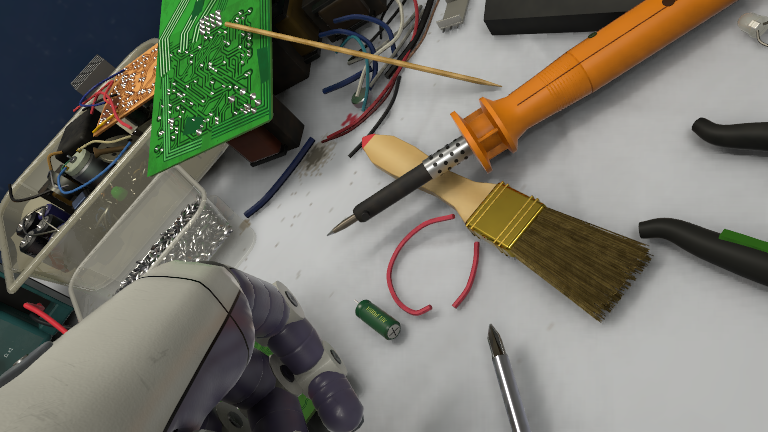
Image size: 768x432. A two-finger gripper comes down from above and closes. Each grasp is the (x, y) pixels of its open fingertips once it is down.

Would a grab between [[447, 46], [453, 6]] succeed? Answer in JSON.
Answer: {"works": true}

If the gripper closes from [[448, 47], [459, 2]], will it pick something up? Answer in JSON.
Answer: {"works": true}

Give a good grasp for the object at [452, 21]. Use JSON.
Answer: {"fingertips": [[447, 39], [455, 11]]}

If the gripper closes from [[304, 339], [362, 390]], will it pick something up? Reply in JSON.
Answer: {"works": false, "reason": "misses"}

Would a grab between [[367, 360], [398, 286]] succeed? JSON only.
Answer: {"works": true}

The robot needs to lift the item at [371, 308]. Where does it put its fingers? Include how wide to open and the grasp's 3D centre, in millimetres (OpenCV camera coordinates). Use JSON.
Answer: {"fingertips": [[361, 352], [402, 292]], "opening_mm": 32, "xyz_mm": [-1, 48, 249]}

